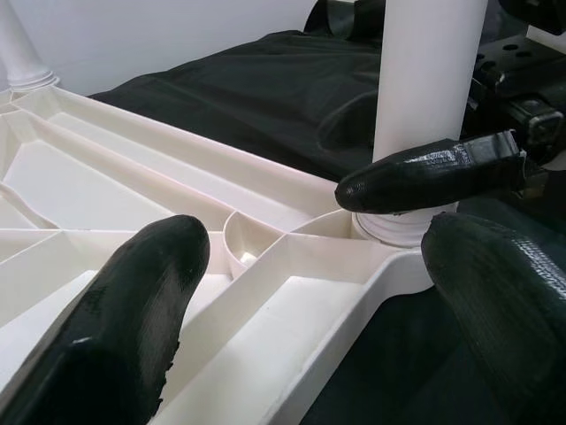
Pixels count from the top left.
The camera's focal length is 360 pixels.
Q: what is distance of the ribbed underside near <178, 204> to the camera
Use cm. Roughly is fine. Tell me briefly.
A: The camera is separated from the ribbed underside near <178, 204> by 24cm.
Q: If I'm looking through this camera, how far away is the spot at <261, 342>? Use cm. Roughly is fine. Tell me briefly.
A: Along the camera's viewing axis, the spot at <261, 342> is 17cm out.
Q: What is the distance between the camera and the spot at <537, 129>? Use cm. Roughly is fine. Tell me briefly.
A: Measured from the camera, the spot at <537, 129> is 13cm away.
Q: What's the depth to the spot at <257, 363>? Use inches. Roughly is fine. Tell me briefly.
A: Along the camera's viewing axis, the spot at <257, 363> is 6in out.
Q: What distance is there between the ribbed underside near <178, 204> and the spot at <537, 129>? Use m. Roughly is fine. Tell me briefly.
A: From the ribbed underside near <178, 204> to the spot at <537, 129> it is 0.20m.
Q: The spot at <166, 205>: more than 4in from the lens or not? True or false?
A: True
